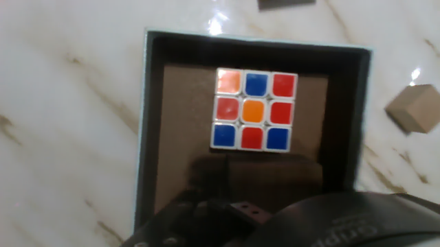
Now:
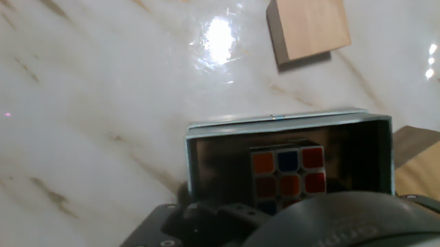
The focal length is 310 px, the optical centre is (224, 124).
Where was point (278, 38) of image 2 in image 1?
out of view
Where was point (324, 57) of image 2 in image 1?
[308, 1]
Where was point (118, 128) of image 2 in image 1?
[77, 49]
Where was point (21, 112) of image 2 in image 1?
out of view
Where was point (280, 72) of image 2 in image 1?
[261, 9]
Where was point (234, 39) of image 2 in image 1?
out of view
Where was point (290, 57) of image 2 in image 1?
out of view
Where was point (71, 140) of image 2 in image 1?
[24, 56]
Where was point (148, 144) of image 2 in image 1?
[109, 70]
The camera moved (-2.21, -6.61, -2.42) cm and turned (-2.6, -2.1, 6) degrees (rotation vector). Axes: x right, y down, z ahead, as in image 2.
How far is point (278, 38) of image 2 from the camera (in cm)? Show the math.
Same point in image 1: out of view, so can't triangulate
Estimated depth ≈ 25.4 cm
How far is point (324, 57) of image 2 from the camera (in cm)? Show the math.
Same point in image 1: (308, 1)
Lens distortion: small
Corrected for the turn = (308, 1) rotated by (2.6, 2.1, -6) degrees = (308, -26)
Shift in y = -26 - 57 = -83 px
Pixels from centre = -26 - 124 = -150 px
Depth = (focal length · move down - pixels from centre · move ahead) / shift = (310 · (-6.61) - (-150) · (-2.42)) / (-83) = (-2049.1 - 363) / (-83) = -2412.1 / (-83) = 29.1 cm
